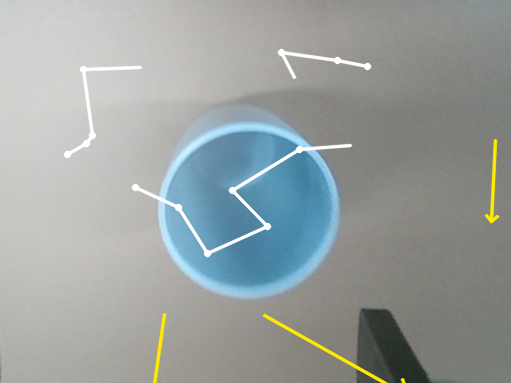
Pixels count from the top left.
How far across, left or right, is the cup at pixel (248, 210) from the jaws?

2.8 cm right.

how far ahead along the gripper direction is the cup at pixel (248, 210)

17.3 cm.

